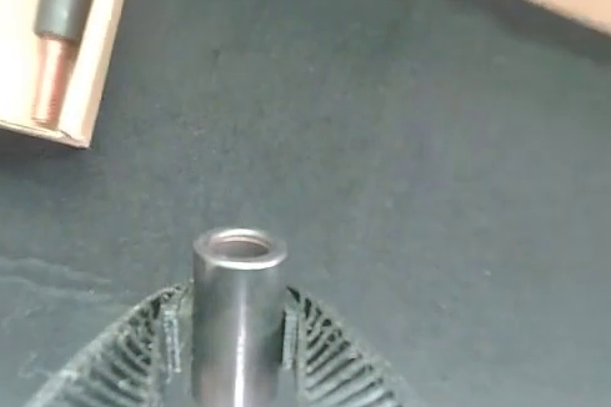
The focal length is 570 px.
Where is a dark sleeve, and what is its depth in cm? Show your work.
Position in the image: (239, 307)
Endpoints: (193, 322), (283, 325)
Size in pixels = √((283 - 193)² + (325 - 322)²) = 90 px
Real size ≈ 1.9 cm
Distance from the camera = focal length × real size / size in pixels = 570 × 1.9 / 90 = 12.0 cm
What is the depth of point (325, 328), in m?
0.110
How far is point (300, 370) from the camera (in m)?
0.100
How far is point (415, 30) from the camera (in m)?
0.259
